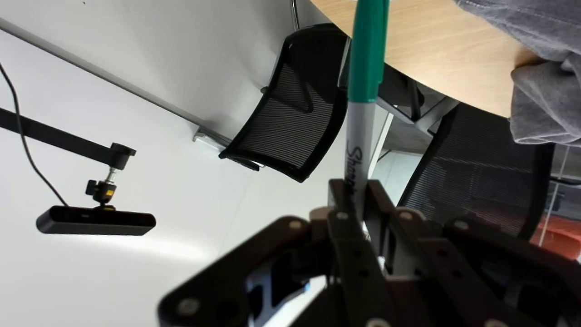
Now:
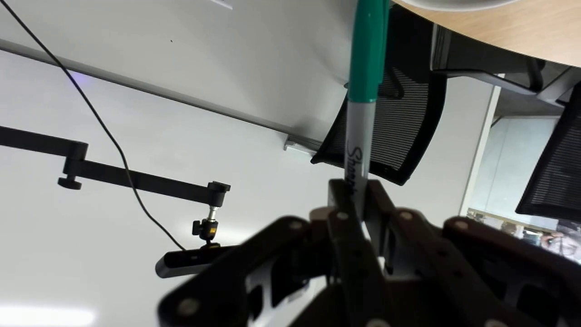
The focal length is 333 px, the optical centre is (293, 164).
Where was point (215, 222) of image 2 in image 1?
[113, 185]
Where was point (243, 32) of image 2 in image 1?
[167, 15]
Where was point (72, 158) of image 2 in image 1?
out of view
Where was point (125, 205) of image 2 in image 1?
out of view
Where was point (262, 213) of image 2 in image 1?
[160, 203]
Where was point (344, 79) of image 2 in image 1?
[261, 84]
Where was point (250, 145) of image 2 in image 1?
[157, 130]
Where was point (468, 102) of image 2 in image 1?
hidden
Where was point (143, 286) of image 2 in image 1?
[0, 271]
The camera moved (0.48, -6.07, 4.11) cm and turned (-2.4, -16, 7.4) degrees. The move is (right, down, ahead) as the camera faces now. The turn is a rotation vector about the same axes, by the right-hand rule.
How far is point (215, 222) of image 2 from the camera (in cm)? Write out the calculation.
Match in image 1: (113, 185)
Lens distortion: small
With the camera's turn undone = (113, 185) rotated by (2.4, 16, -7.4) degrees = (223, 185)
Disparity in y = 185 - 222 = -37 px
Pixels from centre = 185 - 164 = 21 px
Depth = (focal length * move down - pixels from centre * move ahead) / disparity = (333 * (-6.07) - 21 * 4.11) / (-37) = (-2021.31 - 86.31) / (-37) = -2107.62 / (-37) = 57.0 cm
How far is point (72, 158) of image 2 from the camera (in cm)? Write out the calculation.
Match in image 1: out of view, so can't triangulate
Estimated depth ≈ 50.2 cm
